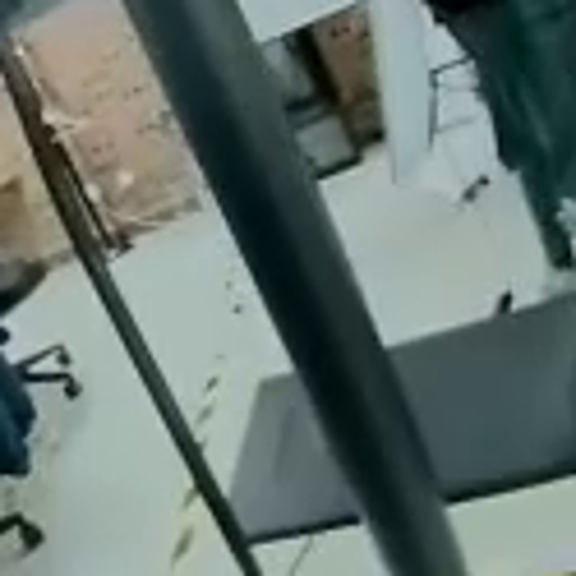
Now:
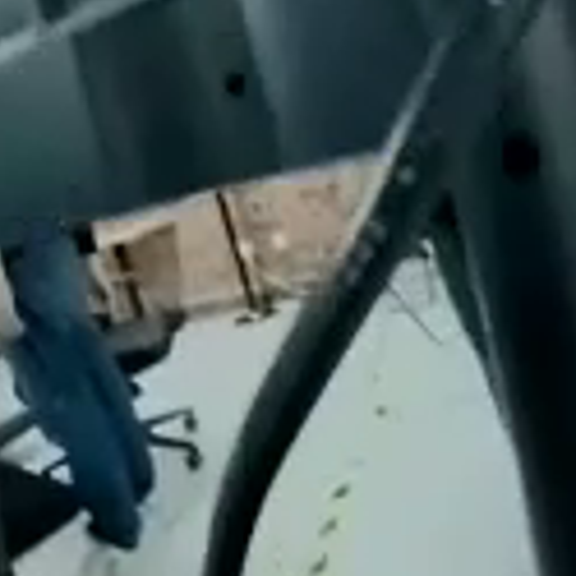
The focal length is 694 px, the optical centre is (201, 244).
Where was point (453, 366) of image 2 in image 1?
hidden
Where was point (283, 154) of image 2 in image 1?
out of view
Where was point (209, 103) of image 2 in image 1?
out of view
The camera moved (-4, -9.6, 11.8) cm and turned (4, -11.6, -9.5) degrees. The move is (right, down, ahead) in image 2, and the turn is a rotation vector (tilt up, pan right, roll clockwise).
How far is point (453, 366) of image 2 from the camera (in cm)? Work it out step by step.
In image 1: hidden, so can't triangulate
Depth by eye ≈ 261.4 cm
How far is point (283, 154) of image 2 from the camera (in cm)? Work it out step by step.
In image 1: out of view, so can't triangulate
Depth by eye ≈ 32.3 cm
